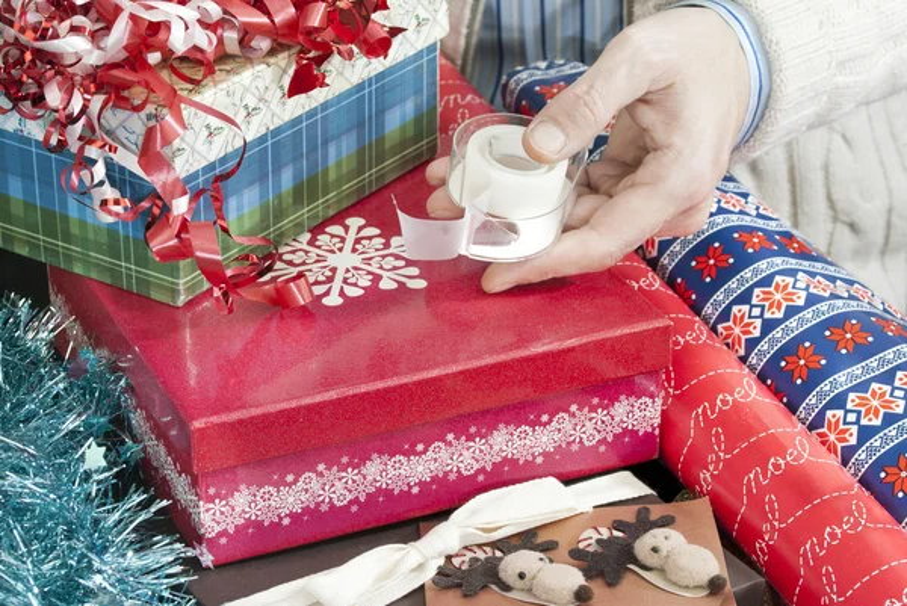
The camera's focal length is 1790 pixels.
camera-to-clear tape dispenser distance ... 0.693 m
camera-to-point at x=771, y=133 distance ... 0.839 m
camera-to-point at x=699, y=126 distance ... 0.749 m
